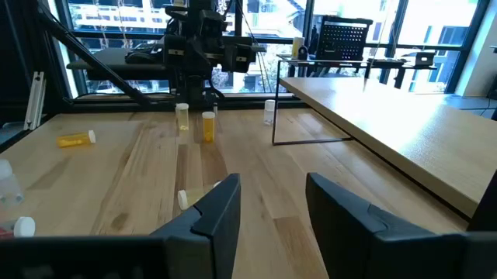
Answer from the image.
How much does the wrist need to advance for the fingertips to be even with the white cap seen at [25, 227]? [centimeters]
13.3 cm

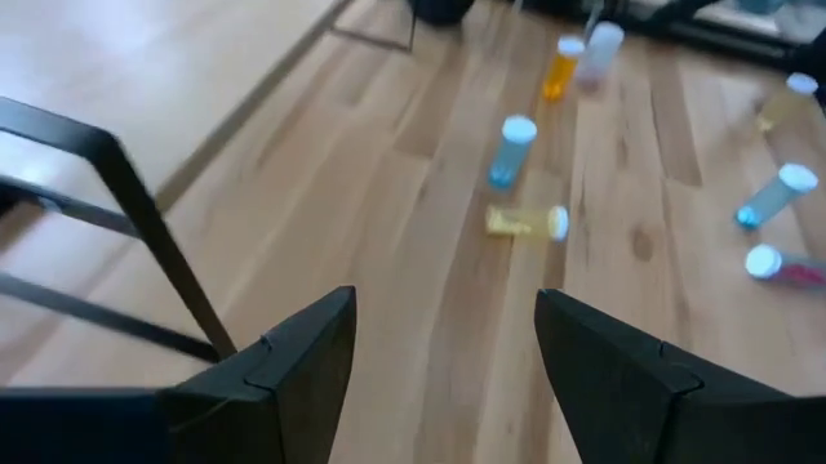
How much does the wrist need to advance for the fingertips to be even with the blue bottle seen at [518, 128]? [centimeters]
25.5 cm

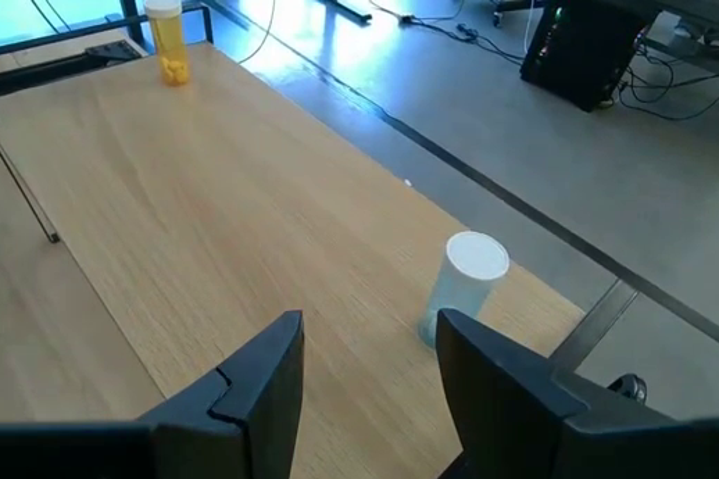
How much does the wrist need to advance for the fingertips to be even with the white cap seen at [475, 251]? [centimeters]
7.7 cm

